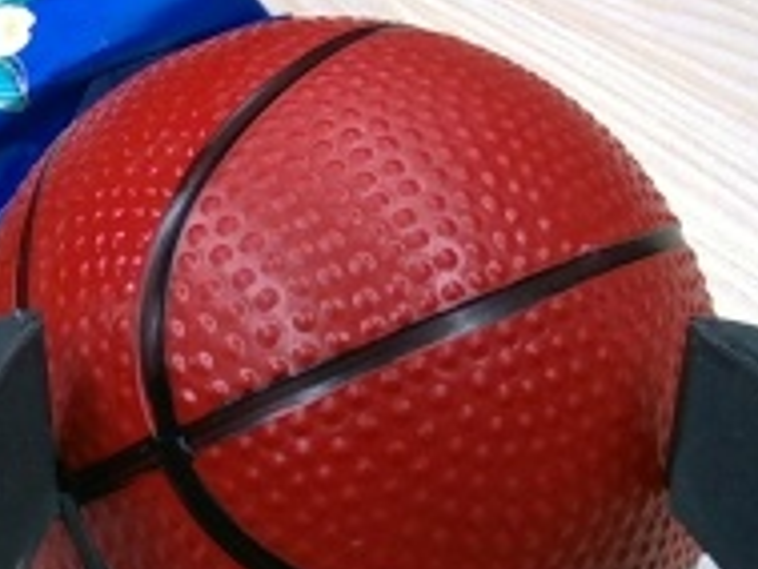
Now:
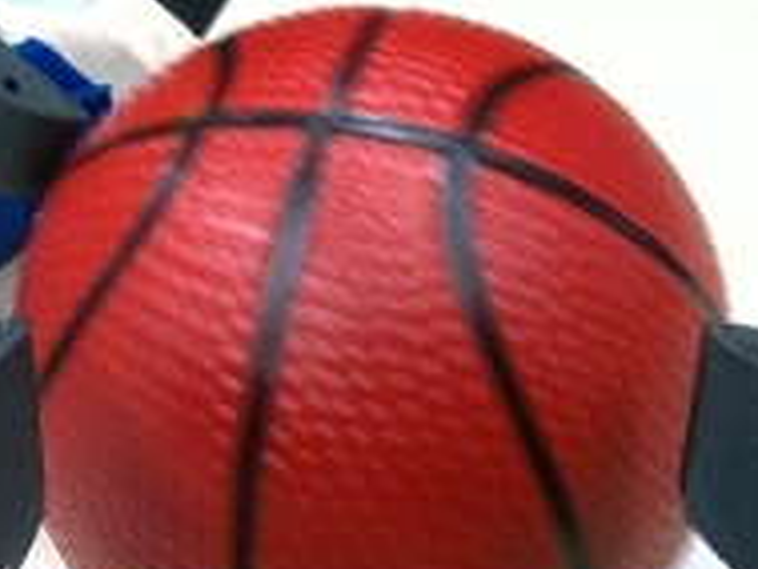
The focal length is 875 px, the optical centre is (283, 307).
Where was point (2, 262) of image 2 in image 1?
hidden
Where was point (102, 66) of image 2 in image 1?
hidden
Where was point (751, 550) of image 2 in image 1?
on the gripper
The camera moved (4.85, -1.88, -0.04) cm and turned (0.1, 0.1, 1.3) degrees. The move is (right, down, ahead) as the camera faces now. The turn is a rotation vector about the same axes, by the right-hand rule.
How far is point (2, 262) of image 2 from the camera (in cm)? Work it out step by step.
In image 1: hidden, so can't triangulate
Estimated depth ≈ 28.4 cm
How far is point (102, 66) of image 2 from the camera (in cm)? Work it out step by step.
In image 1: hidden, so can't triangulate
Estimated depth ≈ 35.2 cm
